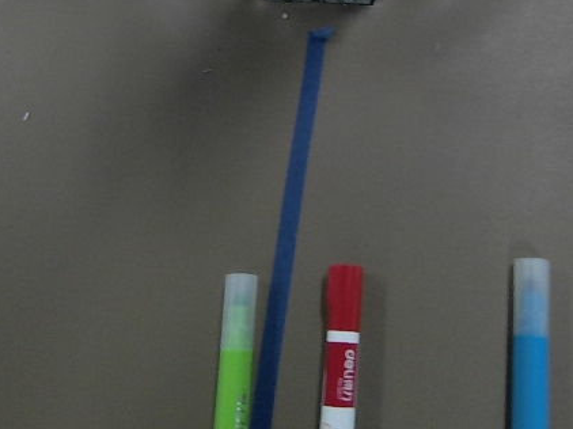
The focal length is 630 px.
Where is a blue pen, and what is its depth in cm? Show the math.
Location: (530, 360)
Edge pixels: (512, 365), (549, 365)
Size in the image = 549 - 512 = 37 px
Real size: about 1.6 cm
Distance = focal length * real size / size in the image = 630 * 1.6 / 37 = 27.2 cm
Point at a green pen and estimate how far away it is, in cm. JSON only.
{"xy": [241, 285], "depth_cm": 30.4}
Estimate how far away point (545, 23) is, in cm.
34.2
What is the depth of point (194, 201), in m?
0.332
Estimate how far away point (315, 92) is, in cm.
34.4
